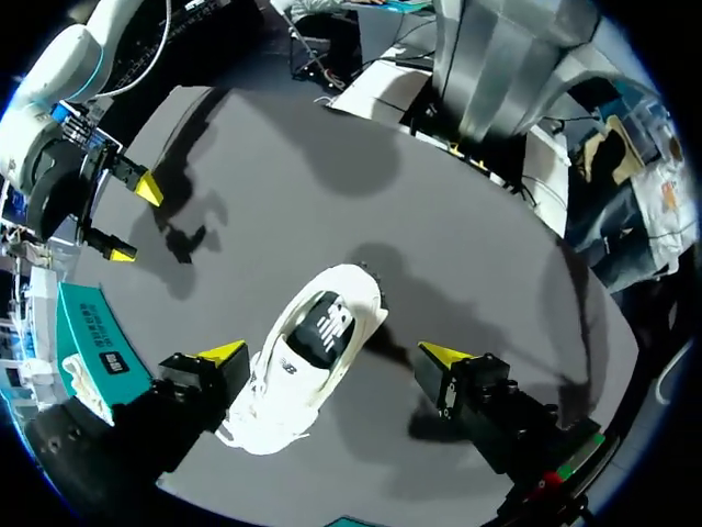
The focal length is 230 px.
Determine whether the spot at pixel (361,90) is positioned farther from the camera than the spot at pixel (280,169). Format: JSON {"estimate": true}
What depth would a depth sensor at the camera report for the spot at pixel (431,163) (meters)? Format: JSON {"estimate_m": 0.307}
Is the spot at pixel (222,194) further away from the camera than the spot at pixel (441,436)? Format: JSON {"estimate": true}
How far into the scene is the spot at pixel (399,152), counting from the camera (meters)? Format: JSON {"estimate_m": 0.316}
